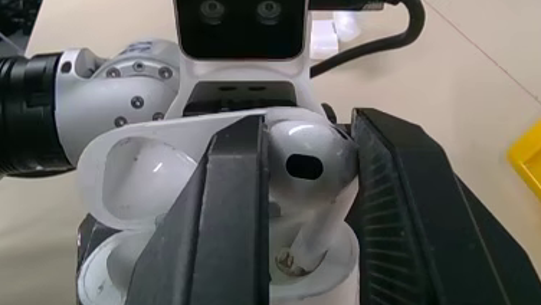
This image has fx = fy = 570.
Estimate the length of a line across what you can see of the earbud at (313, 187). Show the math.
Real size ≈ 3.0 cm
Edges: (313, 114), (313, 269)
Size in the image = 269 - 114 = 155 px
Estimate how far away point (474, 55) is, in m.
0.517
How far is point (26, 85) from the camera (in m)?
0.248
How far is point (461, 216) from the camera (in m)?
0.068
